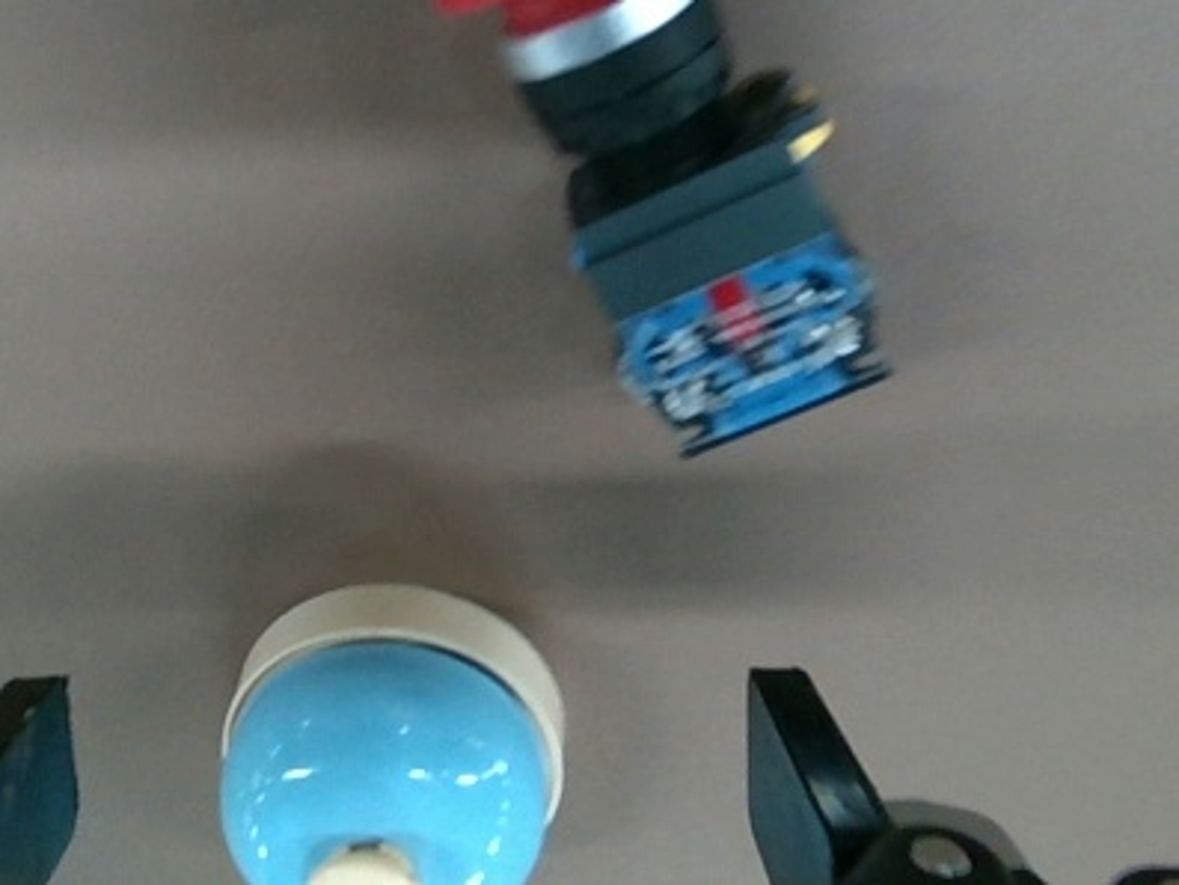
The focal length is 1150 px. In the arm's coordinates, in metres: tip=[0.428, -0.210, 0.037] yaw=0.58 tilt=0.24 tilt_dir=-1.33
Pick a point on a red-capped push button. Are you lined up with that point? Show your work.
Red-capped push button: at (690, 194)
Spot straight below the gripper: (442, 519)
Offset right in the image: about 0.037 m
Offset up in the image: about 0.069 m
Image right, in the arm's axes = (cos(yaw), sin(yaw)) = (cos(0.58), sin(0.58)) = (0.836, 0.548)
Image up, in the arm's axes = (-sin(yaw), cos(yaw)) = (-0.548, 0.836)
Move = offset right * image right + offset up * image up = 0.037 * (0.836, 0.548) + 0.069 * (-0.548, 0.836) = (-0.007, 0.078) m
Goal = tip + move = (0.428, -0.210) + (-0.007, 0.078) = (0.421, -0.132) m
Distance to move = sqrt((-0.007)^2 + 0.078^2) = 0.078 m
Lined up (within 0.02 m)? 0.078 >= 0.02, so no
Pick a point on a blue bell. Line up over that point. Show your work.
Blue bell: at (396, 773)
Spot straight below the gripper: (442, 519)
Offset right in the image: about -0.006 m
Offset up in the image: about -0.029 m
Image right, in the arm's axes = (cos(yaw), sin(yaw)) = (cos(0.58), sin(0.58)) = (0.836, 0.548)
Image up, in the arm's axes = (-sin(yaw), cos(yaw)) = (-0.548, 0.836)
Move = offset right * image right + offset up * image up = -0.006 * (0.836, 0.548) + (-0.029) * (-0.548, 0.836) = (0.011, -0.028) m
Goal = tip + move = (0.428, -0.210) + (0.011, -0.028) = (0.439, -0.238) m
Distance to move = sqrt(0.011^2 + (-0.028)^2) = 0.030 m
Lined up before moving (within 0.02 m)? 0.030 >= 0.02, so no
